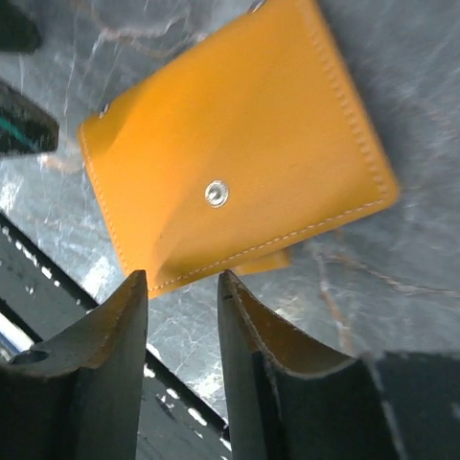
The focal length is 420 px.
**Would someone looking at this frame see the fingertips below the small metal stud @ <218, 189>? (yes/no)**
Yes.

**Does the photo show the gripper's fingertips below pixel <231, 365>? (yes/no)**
No.

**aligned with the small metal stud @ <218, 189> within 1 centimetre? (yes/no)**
No.

